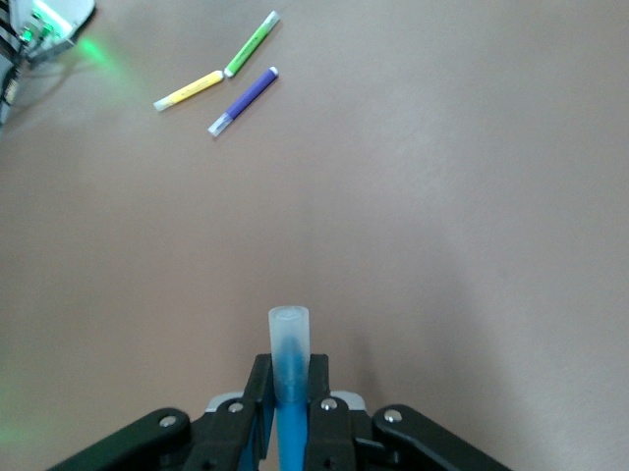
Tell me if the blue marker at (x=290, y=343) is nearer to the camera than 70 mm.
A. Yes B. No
B.

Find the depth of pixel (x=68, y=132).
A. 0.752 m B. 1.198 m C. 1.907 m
A.

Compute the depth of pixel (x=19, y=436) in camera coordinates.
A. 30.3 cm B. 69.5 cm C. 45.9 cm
C.

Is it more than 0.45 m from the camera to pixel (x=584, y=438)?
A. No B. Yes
A.

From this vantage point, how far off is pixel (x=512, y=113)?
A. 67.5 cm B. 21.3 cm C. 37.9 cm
C.

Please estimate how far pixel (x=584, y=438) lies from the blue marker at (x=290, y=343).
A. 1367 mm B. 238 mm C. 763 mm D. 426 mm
B.

